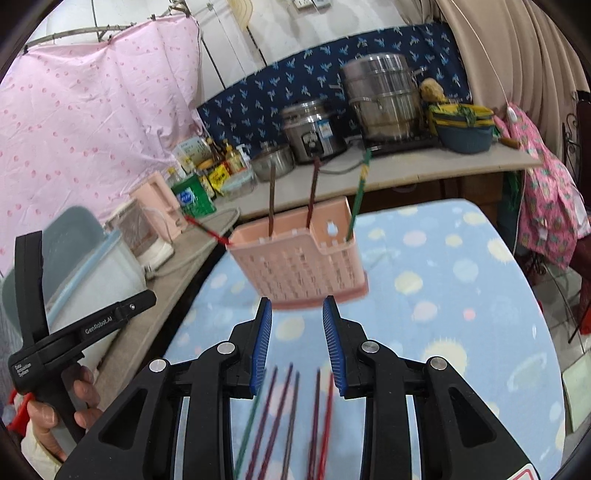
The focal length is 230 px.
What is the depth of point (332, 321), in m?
0.098
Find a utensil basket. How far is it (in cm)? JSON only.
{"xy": [300, 265], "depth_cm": 32.5}
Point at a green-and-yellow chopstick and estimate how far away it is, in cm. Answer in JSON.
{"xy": [366, 167], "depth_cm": 28.6}
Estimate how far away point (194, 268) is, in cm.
53.4
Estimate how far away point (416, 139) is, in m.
0.662
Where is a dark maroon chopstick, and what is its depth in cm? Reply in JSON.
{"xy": [265, 410], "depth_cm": 25.2}
